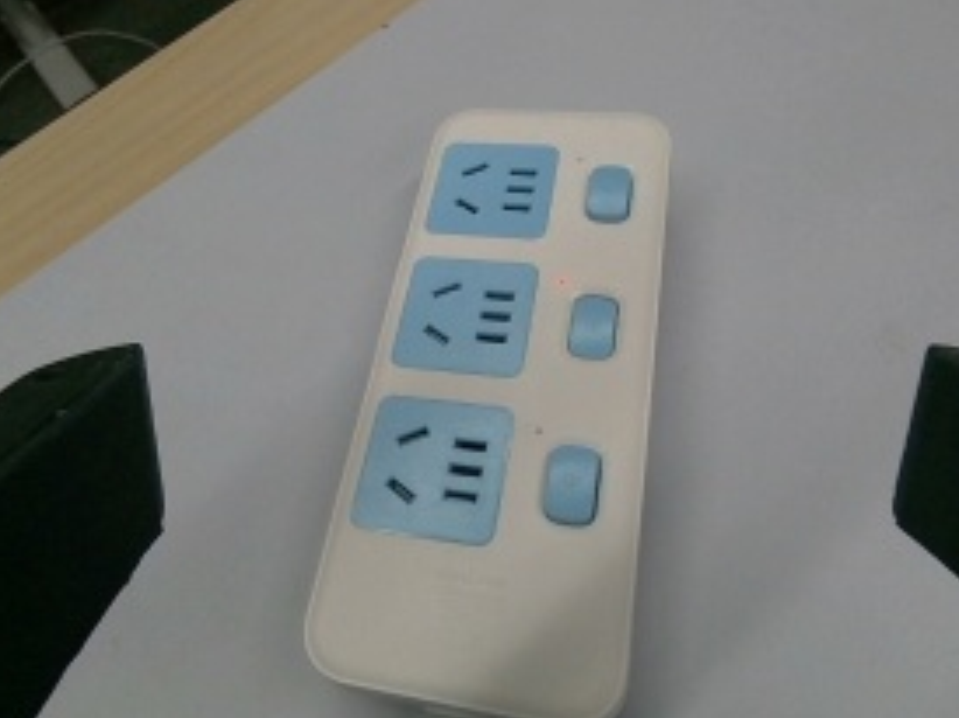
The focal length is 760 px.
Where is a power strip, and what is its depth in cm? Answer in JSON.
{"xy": [470, 614], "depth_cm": 16.2}
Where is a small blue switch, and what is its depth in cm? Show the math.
Position in the image: (572, 467)
Edge pixels: (568, 524), (576, 447)
Size in pixels = √((576 − 568)² + (524 − 447)²) = 77 px
Physical size ≈ 1.7 cm
Distance from the camera = focal length × physical size / size in pixels = 760 × 1.7 / 77 = 16.8 cm
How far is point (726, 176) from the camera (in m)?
0.24
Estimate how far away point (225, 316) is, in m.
0.24
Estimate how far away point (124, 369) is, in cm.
8.5
